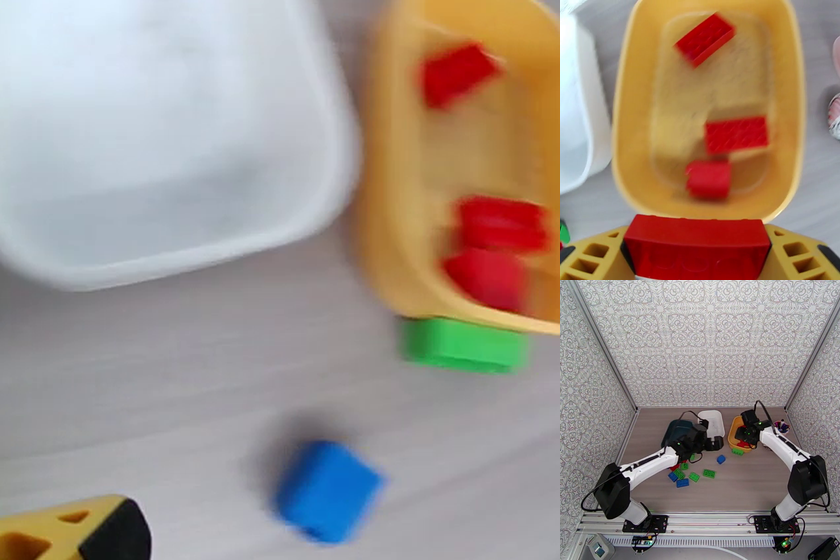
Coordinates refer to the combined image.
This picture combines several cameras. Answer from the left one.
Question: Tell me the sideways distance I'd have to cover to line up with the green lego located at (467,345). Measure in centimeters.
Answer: 5.2 cm right.

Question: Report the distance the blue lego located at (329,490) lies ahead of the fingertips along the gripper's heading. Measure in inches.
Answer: Roughly 4.1 in.

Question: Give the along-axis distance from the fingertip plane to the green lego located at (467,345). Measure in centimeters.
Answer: Roughly 17.9 cm.

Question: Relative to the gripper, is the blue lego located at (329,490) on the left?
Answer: Yes.

